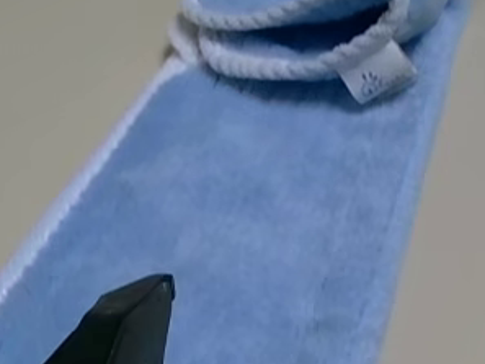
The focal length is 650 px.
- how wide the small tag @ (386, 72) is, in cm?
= 1.8
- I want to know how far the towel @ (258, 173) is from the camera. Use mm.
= 242
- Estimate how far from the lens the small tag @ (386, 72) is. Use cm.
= 26.6
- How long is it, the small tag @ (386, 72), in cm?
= 2.7
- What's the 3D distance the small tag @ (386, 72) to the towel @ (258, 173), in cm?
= 7.1
